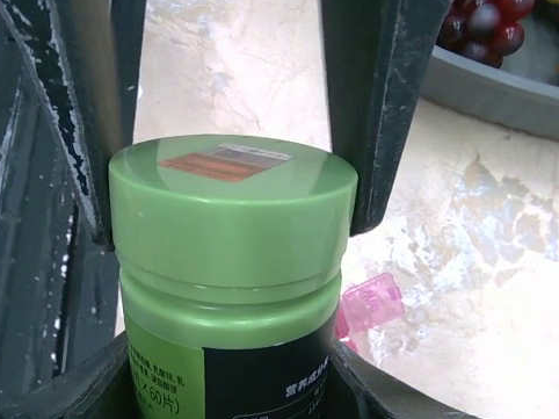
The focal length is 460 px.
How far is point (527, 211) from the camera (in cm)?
32.8
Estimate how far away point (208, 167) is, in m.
0.089
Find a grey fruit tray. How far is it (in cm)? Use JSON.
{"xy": [524, 95], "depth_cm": 29.2}
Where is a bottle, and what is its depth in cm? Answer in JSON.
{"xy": [231, 223], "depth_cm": 7.5}
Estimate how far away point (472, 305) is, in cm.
31.2
